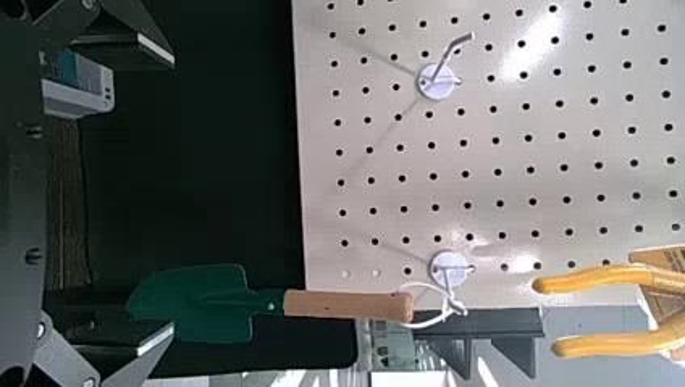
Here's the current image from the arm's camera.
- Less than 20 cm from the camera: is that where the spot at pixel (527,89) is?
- nope
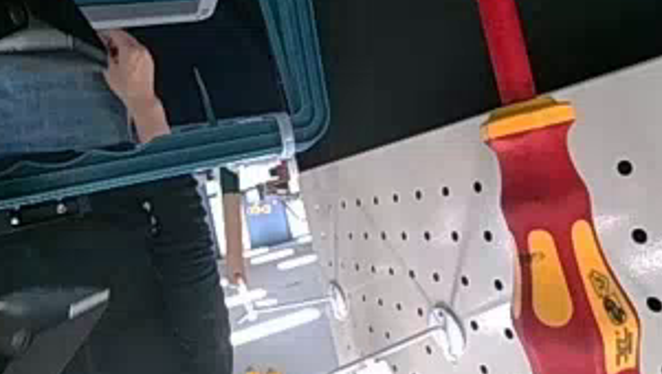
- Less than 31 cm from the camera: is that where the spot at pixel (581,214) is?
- yep
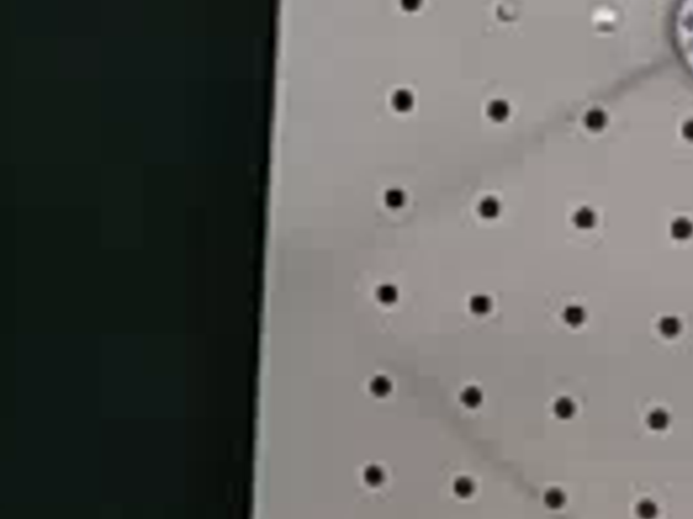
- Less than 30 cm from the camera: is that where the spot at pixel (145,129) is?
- nope
